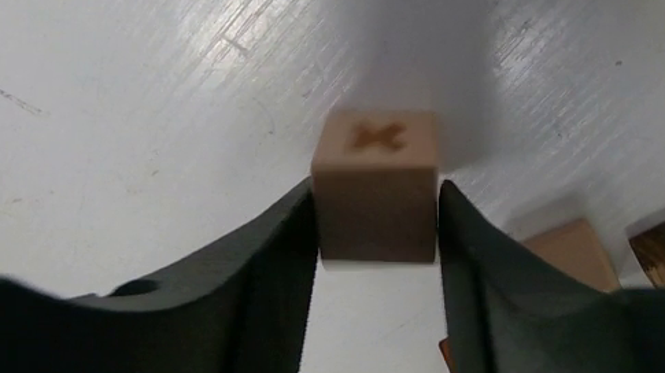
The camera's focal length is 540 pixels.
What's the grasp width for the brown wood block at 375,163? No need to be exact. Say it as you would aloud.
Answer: Twenty-nine millimetres
